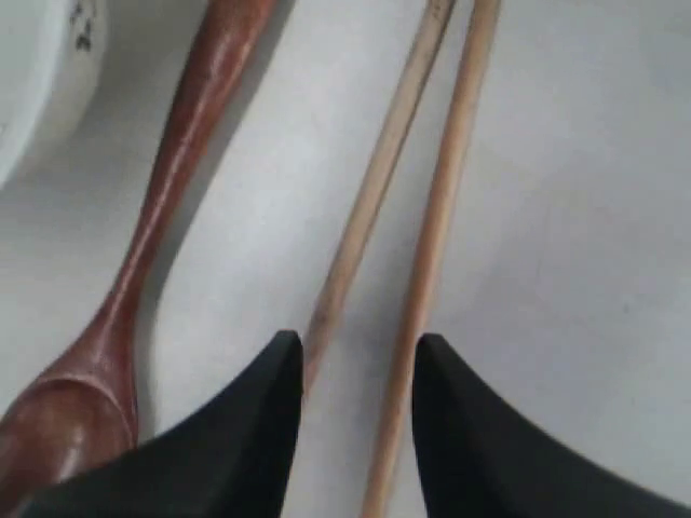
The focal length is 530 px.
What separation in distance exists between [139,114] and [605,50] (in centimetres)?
12.2

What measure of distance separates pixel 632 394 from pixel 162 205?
5.26 inches

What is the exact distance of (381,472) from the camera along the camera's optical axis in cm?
15.1

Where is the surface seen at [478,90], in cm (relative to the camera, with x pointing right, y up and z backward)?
(3.4, 3.8, -13.6)

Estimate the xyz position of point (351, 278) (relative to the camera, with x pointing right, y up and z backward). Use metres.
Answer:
(0.002, -0.011, -0.145)

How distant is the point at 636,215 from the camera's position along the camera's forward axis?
136 mm

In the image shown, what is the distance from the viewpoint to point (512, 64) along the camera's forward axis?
135 mm

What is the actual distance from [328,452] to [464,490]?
0.085 meters

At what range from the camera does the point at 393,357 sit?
0.481 ft

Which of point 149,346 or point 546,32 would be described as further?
point 149,346

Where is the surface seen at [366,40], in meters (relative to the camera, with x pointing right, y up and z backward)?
(0.006, 0.051, -0.138)

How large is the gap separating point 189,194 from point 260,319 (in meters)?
0.040

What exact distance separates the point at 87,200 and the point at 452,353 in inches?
4.31

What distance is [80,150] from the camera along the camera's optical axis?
0.150 m

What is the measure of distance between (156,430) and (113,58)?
106mm

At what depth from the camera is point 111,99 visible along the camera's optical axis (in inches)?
5.79

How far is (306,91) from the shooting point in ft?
0.463

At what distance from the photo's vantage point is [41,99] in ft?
0.301

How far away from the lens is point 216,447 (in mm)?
70
